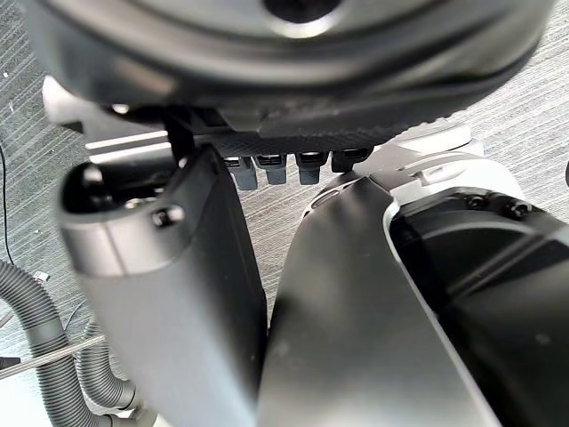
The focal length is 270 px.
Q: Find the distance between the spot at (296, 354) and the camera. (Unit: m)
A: 0.06 m
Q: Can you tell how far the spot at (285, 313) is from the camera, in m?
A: 0.07 m
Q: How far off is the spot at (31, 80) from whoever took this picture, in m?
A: 0.69 m
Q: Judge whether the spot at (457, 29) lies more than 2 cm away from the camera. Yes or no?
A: Yes
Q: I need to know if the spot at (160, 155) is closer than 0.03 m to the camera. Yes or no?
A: No
